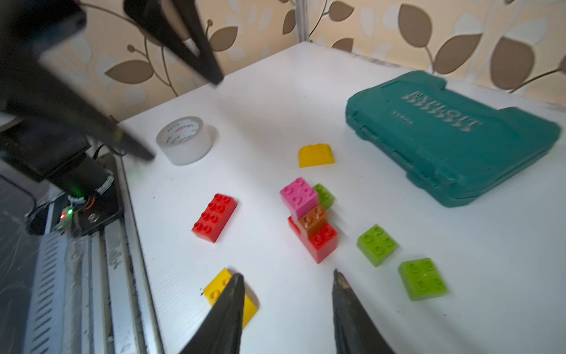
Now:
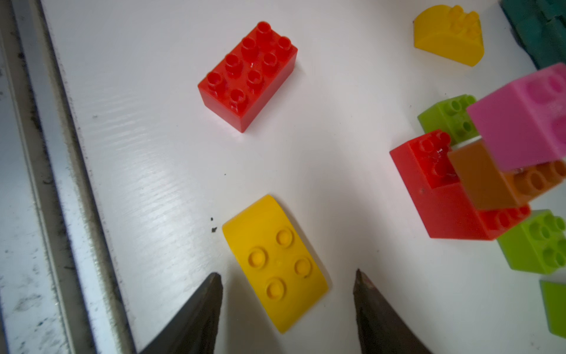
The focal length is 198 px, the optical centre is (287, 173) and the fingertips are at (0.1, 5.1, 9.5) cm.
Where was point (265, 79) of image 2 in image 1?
[219, 216]
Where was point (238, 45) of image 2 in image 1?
[207, 207]
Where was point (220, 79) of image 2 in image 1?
[199, 223]
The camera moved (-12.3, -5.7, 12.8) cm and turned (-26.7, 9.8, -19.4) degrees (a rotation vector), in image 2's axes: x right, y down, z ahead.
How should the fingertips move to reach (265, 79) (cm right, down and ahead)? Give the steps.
In image 1: (219, 216)
Lens distortion: small
Without the rotation = (219, 216) rotated by (26.7, -9.8, 19.4) degrees = (180, 88)
Shift in x = 180 - 265 = -85 px
Pixels from centre = 180 - 287 = -107 px
Depth = (focal length * move right - pixels from centre * move ahead) / shift = (198 * (-12.3) - (-107) * 12.8) / (-85) = (-2435.4 - (-1369.6)) / (-85) = -1065.8 / (-85) = 12.5 cm
Right of the camera ~ -1.4 cm
Down from the camera ~ -5.6 cm
From the fingertips = (right, down, depth) - fingertips = (-1.4, -5.6, 12.5) - (0.1, 5.1, 9.5) = (-1.5, -10.7, 3.0) cm
Is that point where the fingertips would close? no
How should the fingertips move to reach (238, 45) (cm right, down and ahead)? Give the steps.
In image 1: (207, 207)
Lens distortion: small
Without the rotation = (207, 207) rotated by (26.7, -9.8, 19.4) degrees = (166, 72)
Shift in x = 166 - 238 = -72 px
Pixels from centre = 166 - 287 = -121 px
Depth = (focal length * move right - pixels from centre * move ahead) / shift = (198 * (-12.3) - (-121) * 12.8) / (-72) = (-2435.4 - (-1548.8)) / (-72) = -886.6 / (-72) = 12.3 cm
Right of the camera ~ -3.1 cm
Down from the camera ~ -7.4 cm
From the fingertips = (right, down, depth) - fingertips = (-3.1, -7.4, 12.3) - (0.1, 5.1, 9.5) = (-3.2, -12.5, 2.8) cm
Is that point where the fingertips would close? no
